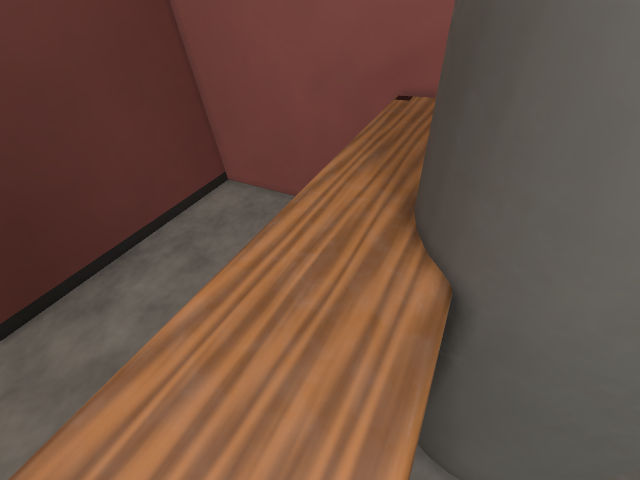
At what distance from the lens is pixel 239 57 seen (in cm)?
151.6

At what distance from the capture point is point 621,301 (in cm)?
27.9

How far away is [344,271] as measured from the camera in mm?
496

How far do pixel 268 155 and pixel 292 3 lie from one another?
826 mm

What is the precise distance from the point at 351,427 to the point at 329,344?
0.104 metres

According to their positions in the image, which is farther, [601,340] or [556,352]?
[556,352]

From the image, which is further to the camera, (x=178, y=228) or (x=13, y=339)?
(x=178, y=228)

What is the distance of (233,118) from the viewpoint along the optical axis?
71.19 inches

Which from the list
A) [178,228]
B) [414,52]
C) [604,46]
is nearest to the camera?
[604,46]

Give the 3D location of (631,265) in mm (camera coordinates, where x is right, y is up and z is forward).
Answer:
(288, -24, 258)

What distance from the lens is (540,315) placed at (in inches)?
13.71

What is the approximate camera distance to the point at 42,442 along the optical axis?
96.4cm

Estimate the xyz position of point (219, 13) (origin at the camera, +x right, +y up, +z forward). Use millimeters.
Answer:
(-510, 1150, 1415)

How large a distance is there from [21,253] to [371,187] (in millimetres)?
1585

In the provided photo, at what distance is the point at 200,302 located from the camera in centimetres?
46.8

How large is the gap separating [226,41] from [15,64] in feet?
2.897

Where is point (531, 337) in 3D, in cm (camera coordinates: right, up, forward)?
(28.3, -13.1, 37.3)

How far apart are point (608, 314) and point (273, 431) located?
15.25 inches

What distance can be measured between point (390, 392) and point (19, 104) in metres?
1.683

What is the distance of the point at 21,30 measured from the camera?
1075 mm

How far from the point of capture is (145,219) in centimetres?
172.0

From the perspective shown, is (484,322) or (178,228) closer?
(484,322)

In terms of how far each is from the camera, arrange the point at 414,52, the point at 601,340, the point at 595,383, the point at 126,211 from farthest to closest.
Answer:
the point at 126,211 → the point at 414,52 → the point at 595,383 → the point at 601,340
